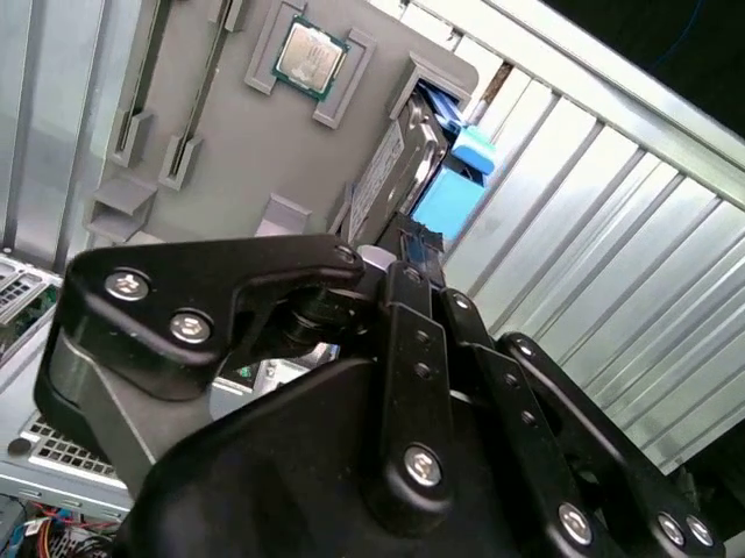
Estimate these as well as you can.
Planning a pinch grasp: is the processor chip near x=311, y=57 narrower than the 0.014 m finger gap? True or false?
false
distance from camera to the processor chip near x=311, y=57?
~0.281 m
